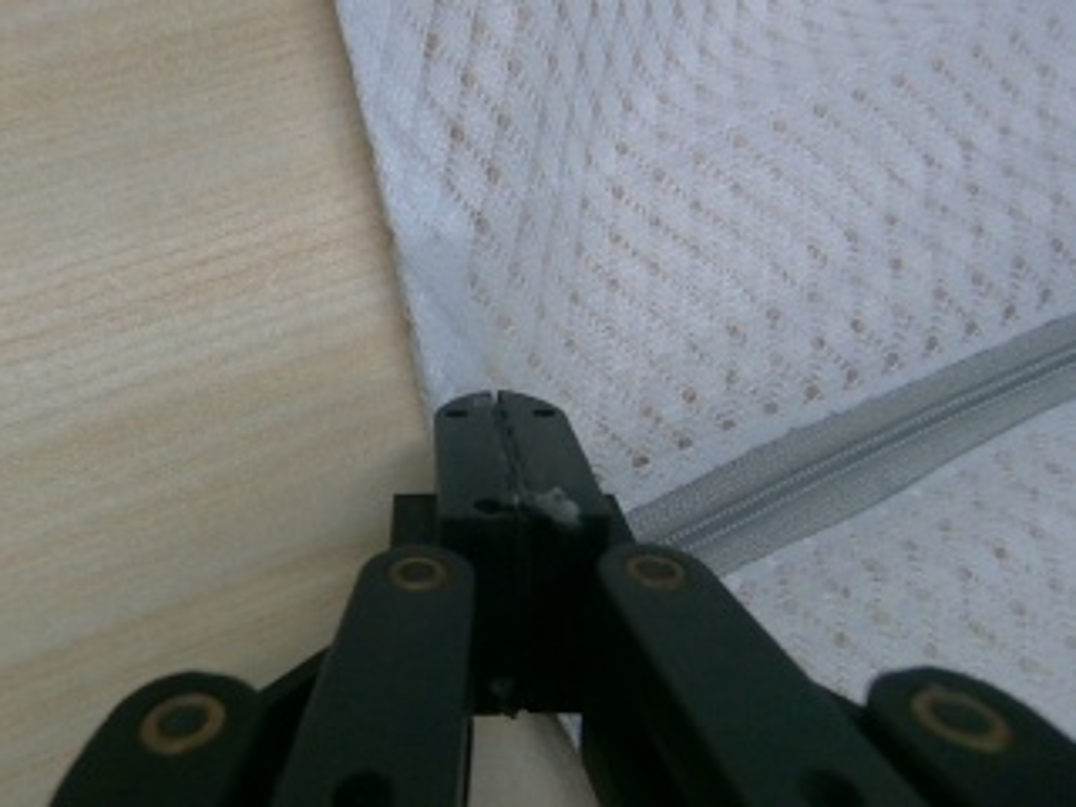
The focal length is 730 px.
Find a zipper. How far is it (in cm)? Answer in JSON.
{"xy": [902, 442], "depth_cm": 14.5}
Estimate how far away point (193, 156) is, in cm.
11.9
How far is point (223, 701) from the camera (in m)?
0.06
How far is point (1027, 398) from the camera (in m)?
0.15
